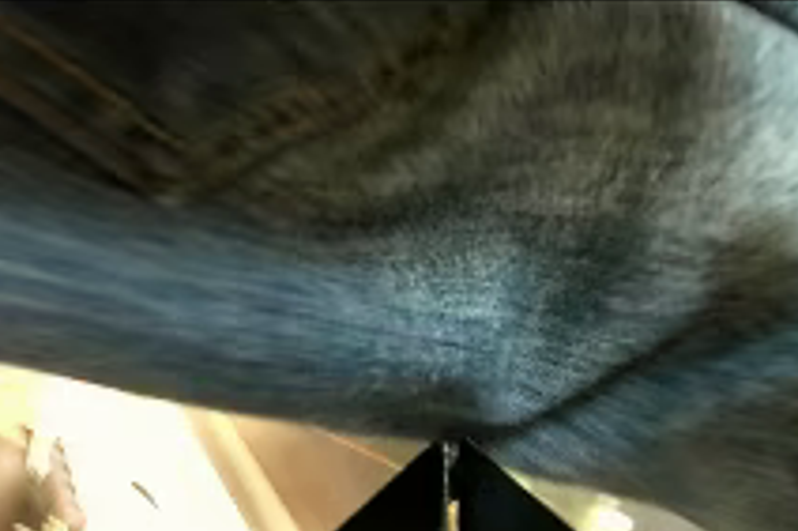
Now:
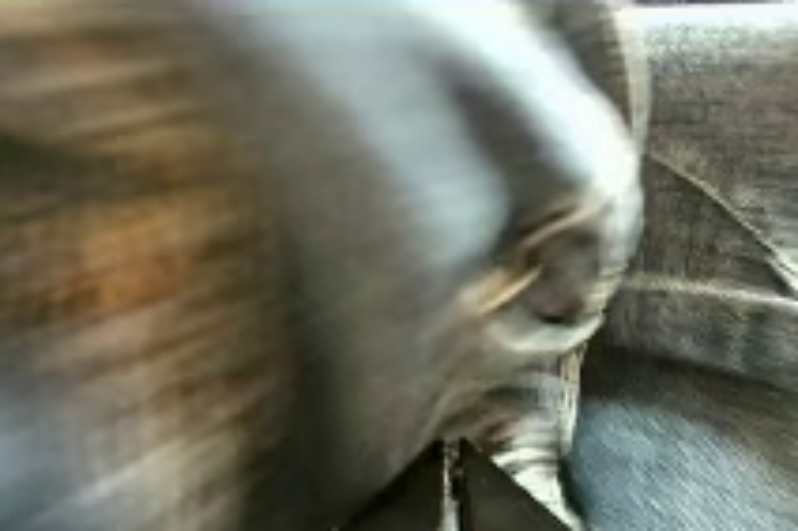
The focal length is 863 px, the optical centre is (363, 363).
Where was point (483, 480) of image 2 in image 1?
on the gripper
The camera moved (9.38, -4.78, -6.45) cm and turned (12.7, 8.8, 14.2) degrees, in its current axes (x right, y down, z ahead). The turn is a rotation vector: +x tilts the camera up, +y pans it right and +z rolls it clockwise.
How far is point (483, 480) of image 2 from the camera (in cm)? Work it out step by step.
Same point in image 1: it moves with the camera, so can't triangulate
Depth ≈ 14.2 cm
